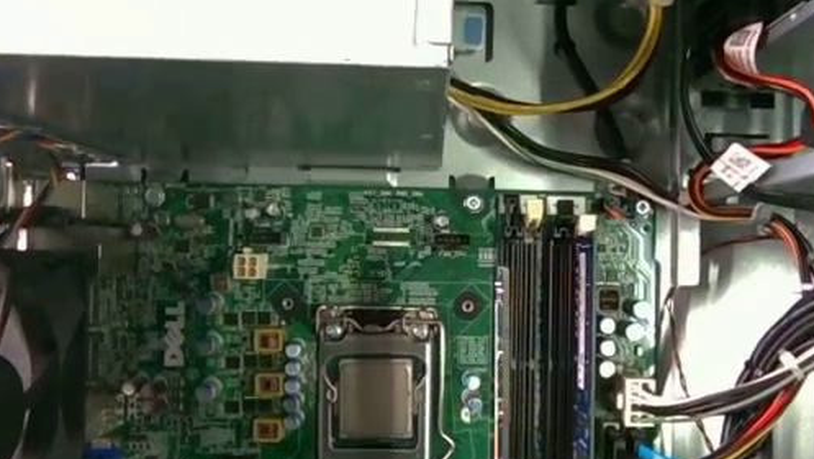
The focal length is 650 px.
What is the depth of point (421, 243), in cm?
27.5
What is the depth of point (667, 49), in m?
0.291
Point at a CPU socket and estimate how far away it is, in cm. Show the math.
Location: (379, 353)
Endpoints: (318, 392), (433, 392)
Size in pixels = 433 - 318 = 115 px
True size ~ 4.7 cm
Depth = focal length * true size / size in pixels = 650 * 4.7 / 115 = 26.6 cm
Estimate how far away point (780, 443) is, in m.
0.300
